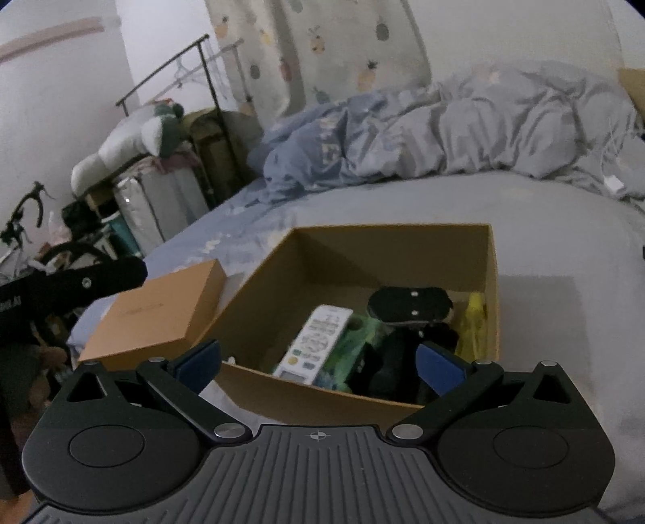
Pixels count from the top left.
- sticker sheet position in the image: not in the image
